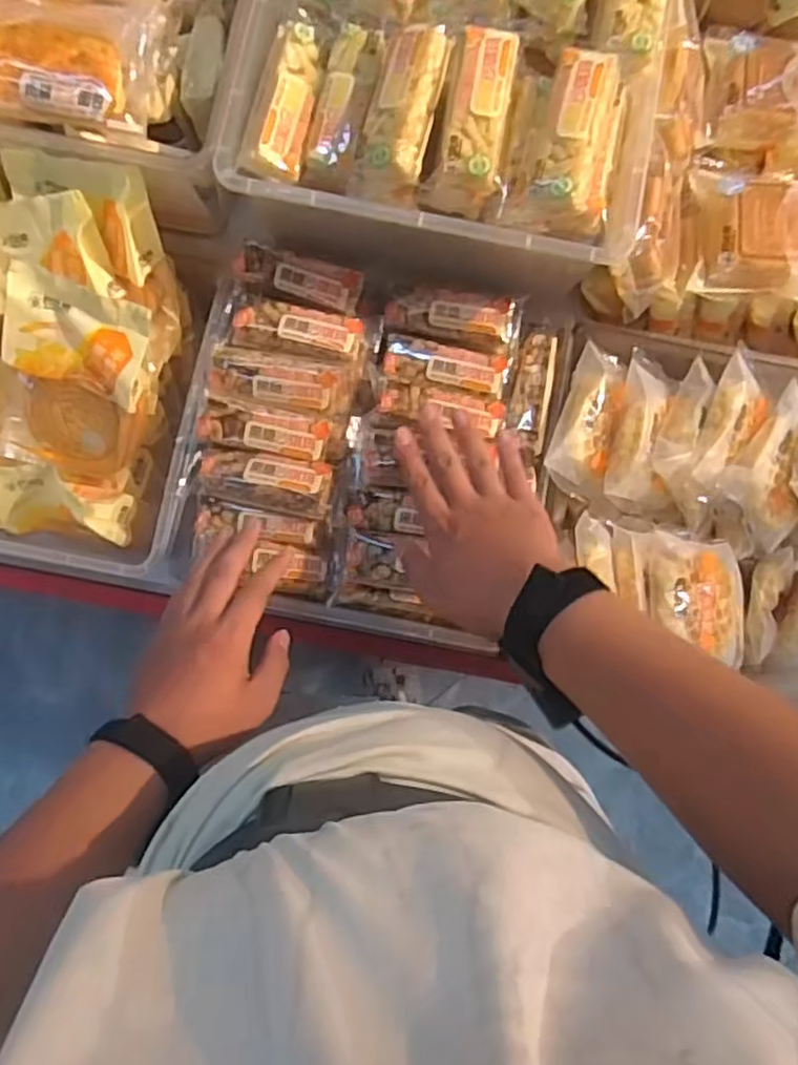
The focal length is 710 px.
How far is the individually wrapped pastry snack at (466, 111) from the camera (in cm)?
49.2
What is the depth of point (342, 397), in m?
0.547
